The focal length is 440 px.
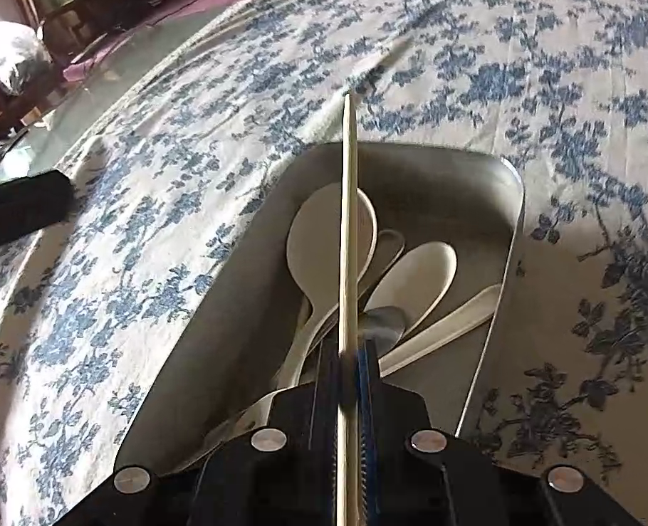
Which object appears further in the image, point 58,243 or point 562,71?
point 58,243

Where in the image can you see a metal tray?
(500, 265)

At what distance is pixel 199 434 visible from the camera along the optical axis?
0.197 meters

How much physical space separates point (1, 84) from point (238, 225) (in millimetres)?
1699

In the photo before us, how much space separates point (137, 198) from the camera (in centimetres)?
36.5

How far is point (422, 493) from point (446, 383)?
0.126 m

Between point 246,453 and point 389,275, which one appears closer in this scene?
point 246,453

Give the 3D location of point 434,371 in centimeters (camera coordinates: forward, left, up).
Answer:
(19.5, -5.0, -5.1)

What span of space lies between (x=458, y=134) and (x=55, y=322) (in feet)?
1.109

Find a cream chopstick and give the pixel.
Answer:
(347,308)

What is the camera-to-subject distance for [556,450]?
0.155m

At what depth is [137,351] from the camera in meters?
0.258

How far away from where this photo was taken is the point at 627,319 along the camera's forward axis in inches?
6.86

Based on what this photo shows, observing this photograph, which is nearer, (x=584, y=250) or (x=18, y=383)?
(x=584, y=250)

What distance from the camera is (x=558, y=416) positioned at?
163 millimetres

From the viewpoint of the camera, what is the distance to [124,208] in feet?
1.186

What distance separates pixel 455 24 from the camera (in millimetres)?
394

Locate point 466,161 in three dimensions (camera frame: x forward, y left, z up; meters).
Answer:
(0.200, -0.068, 0.049)

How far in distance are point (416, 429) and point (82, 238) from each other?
36.8cm
